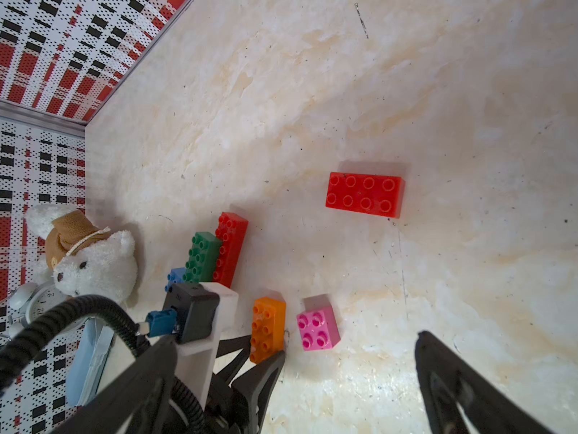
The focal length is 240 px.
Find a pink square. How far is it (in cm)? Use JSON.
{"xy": [318, 329], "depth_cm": 23.0}
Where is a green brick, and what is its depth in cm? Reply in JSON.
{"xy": [200, 266], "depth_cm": 30.5}
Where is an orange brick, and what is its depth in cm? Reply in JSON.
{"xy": [267, 309], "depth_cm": 26.2}
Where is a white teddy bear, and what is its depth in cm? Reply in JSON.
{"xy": [89, 263], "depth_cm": 41.6}
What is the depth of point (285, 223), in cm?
28.2
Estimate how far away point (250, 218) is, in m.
0.314
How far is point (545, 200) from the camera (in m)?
0.165
